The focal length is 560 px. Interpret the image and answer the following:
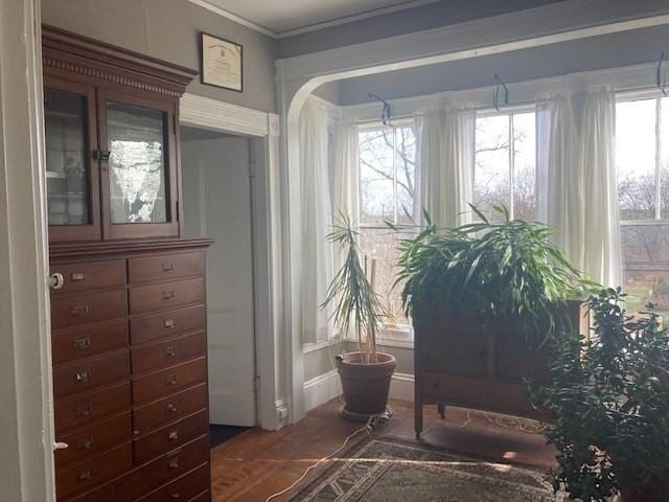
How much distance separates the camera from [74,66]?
2.11 metres

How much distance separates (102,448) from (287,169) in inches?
87.2

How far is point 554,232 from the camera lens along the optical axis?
135 inches

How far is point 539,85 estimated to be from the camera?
3.74 meters

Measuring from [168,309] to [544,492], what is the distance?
2.06m

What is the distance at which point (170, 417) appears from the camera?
243 cm

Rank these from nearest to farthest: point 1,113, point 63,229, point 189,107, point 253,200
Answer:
point 1,113
point 63,229
point 189,107
point 253,200

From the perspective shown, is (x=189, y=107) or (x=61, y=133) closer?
(x=61, y=133)

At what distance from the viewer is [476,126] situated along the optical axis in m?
4.06

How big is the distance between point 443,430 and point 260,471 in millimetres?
1260

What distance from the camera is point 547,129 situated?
146 inches

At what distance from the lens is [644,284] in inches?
142

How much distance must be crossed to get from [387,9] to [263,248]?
1.69m

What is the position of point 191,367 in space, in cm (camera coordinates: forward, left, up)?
(254, 64, -53)

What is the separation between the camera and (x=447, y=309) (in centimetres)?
341

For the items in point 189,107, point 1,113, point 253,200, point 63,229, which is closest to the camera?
point 1,113

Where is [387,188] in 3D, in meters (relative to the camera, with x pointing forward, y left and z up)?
(4.45, -0.42, 0.49)

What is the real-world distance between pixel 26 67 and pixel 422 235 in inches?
121

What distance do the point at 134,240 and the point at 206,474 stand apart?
1.15 metres

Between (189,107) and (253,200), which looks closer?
(189,107)

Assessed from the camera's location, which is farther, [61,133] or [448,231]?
[448,231]

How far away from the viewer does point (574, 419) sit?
166 cm

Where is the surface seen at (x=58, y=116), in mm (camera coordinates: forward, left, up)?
(2100, 1032, 501)
